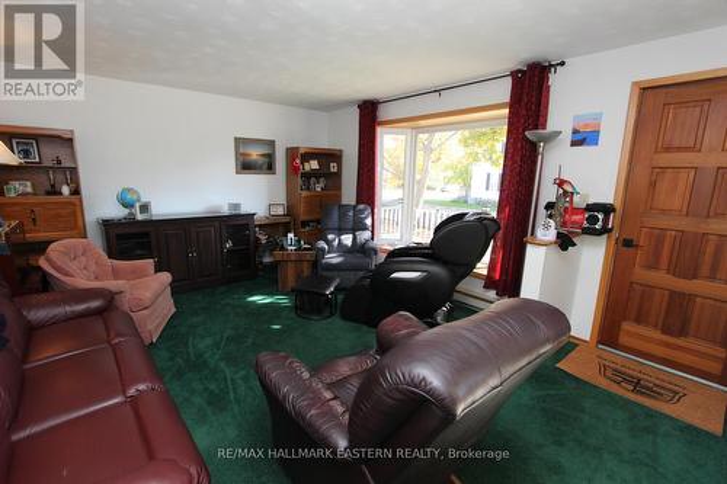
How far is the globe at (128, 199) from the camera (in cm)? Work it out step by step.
Edge pixels: (116, 198), (141, 198)
Real size ~ 27.0 cm
Apparent size = 141 - 116 = 25 px
Focal length ~ 330 px
Depth = focal length * real size / apparent size = 330 * 27.0 / 25 = 356.4 cm
